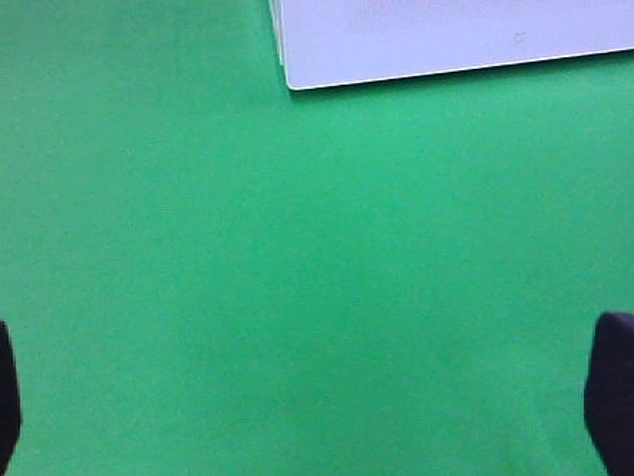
What distance along the pointing axis separates the jaws from the green cloth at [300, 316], in millimeters? Digits only.
254
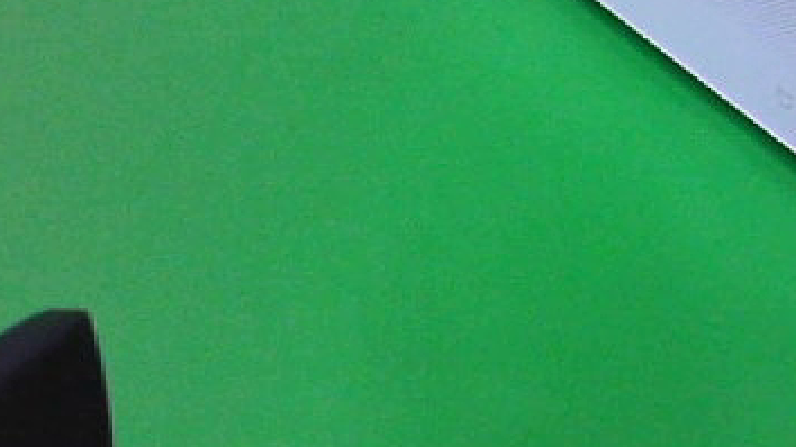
What distance along the pointing axis separates the jaws from the green cloth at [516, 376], in millimeters? Digits only.
229
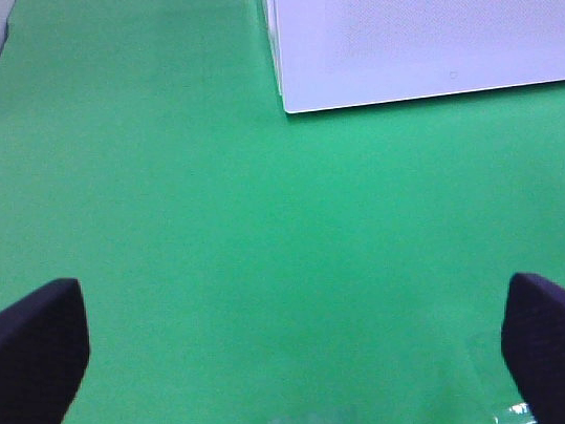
What distance along the pointing axis separates the jaws from the white microwave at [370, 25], in millimeters? Digits only.
367
